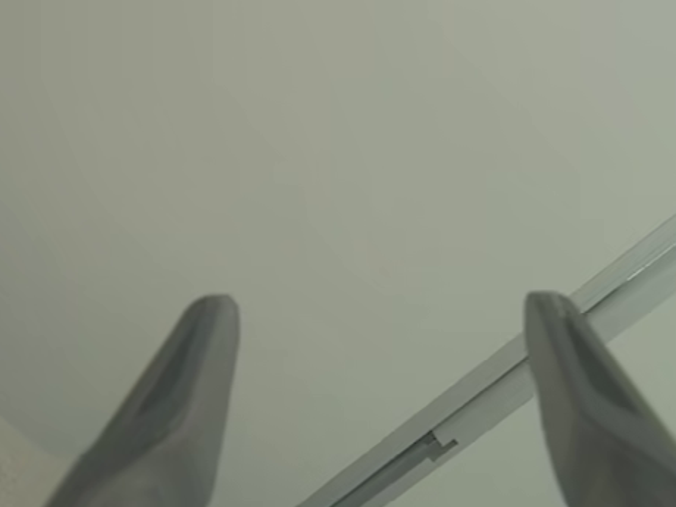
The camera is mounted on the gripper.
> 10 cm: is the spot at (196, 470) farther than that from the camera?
No.
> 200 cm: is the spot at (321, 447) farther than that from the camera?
No.
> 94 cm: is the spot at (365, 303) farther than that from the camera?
No.
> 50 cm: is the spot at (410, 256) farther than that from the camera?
Yes.
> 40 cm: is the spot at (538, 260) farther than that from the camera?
Yes.
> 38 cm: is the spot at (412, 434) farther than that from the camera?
Yes.
